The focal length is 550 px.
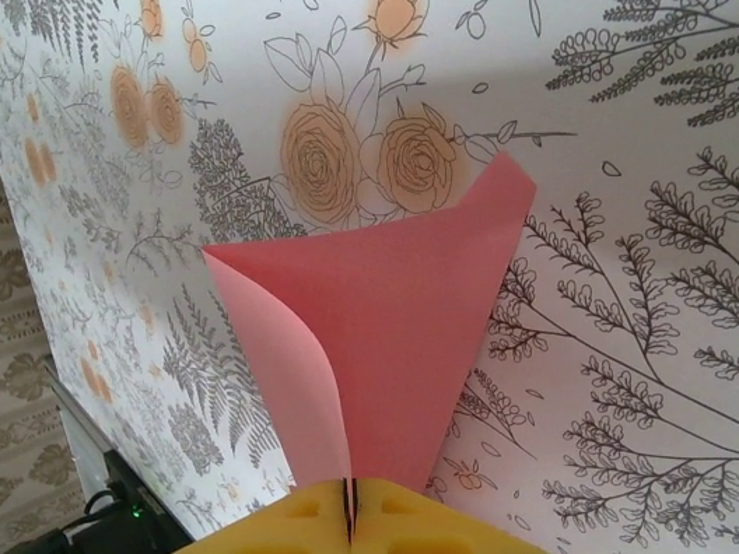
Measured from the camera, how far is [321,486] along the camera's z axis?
85 mm

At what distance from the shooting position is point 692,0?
9.8cm

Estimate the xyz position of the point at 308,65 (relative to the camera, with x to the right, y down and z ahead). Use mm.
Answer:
(-19, -65, 170)

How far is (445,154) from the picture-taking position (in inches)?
5.63

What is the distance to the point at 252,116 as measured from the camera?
199 mm

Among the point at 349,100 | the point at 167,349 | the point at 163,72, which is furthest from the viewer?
the point at 167,349

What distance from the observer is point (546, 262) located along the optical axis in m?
0.131

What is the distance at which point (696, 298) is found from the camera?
0.361 feet

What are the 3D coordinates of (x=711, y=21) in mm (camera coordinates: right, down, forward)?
(58, -43, 97)

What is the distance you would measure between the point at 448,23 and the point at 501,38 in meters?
0.015

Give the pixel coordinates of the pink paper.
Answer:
[395,315]

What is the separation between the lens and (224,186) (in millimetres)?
227

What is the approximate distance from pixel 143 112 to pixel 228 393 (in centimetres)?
14.7

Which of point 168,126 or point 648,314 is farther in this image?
point 168,126

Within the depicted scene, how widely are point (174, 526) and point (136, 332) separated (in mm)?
186

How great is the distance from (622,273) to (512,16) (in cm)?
6.0

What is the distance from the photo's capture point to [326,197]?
182mm

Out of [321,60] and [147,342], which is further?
[147,342]
